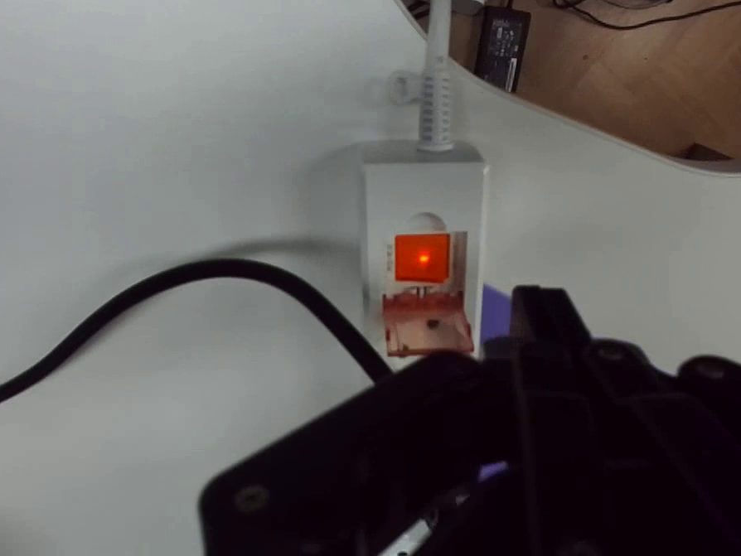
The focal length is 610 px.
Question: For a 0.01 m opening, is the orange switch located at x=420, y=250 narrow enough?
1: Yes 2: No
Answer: 2

